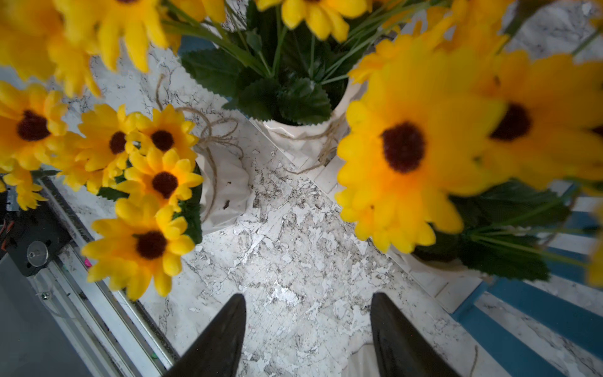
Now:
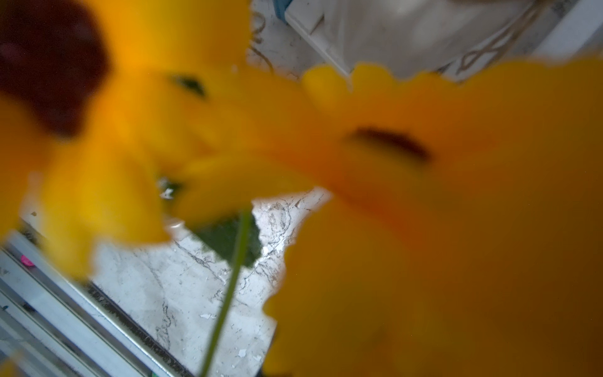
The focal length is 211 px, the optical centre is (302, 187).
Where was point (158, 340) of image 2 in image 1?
[159, 326]
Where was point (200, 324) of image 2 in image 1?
[188, 316]
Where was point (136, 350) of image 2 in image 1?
[144, 332]
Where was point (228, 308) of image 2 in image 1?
[208, 304]
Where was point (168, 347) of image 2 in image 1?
[165, 332]
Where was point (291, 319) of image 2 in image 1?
moved
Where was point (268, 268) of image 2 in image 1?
[236, 275]
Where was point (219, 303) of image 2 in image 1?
[202, 300]
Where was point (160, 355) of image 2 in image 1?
[159, 339]
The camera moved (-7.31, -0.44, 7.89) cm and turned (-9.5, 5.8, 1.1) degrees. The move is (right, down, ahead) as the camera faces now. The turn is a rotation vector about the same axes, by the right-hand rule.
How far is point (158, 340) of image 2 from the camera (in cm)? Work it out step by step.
In image 1: (159, 326)
Lens distortion: small, but non-square pixels can throw off triangulation
Depth ~ 18.0 cm
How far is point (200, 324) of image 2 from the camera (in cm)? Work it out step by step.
In image 1: (188, 316)
Lens distortion: small, but non-square pixels can throw off triangulation
Depth ~ 17.7 cm
